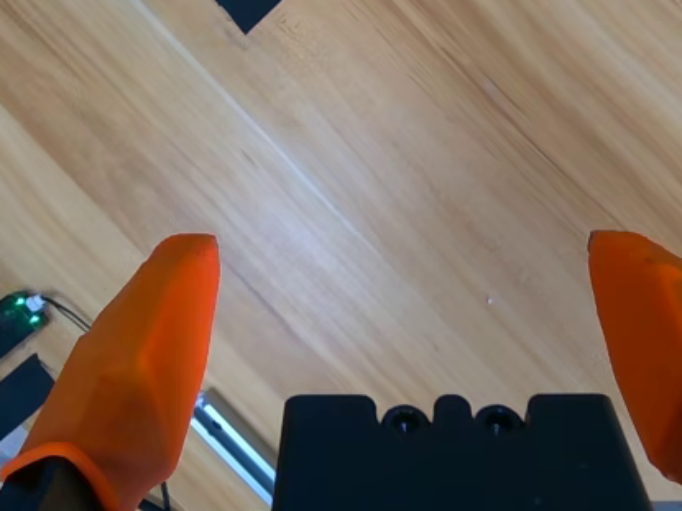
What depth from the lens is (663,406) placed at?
111 mm

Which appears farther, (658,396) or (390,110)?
(390,110)

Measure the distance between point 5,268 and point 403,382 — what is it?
0.222 metres

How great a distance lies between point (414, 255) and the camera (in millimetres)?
335

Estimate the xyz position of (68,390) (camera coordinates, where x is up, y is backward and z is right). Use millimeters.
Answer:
(-19, -96, -39)

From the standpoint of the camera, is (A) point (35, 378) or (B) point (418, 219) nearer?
(B) point (418, 219)

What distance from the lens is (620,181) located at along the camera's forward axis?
1.051ft

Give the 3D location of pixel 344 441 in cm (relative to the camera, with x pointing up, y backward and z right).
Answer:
(-2.2, -7.8, 0.1)

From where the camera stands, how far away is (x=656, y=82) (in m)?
0.312

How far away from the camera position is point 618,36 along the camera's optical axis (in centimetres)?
31.1

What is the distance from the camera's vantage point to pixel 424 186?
13.01 inches

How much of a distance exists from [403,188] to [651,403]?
0.227 meters

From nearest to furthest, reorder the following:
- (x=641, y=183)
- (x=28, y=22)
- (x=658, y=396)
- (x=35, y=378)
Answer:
(x=658, y=396)
(x=641, y=183)
(x=28, y=22)
(x=35, y=378)

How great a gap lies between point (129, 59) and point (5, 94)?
0.228 feet

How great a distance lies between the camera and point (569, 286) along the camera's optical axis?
33.0 cm

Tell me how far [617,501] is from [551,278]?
0.272 m

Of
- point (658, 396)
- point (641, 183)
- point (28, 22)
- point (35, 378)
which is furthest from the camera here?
point (35, 378)

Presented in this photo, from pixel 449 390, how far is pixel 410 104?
15.1cm

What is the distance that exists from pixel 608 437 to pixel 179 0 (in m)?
0.319

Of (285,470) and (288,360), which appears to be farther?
(288,360)

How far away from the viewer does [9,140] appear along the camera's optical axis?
13.72 inches

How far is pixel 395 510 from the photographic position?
0.071 meters

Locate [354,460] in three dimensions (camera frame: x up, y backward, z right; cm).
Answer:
(-2.4, -7.6, 0.2)
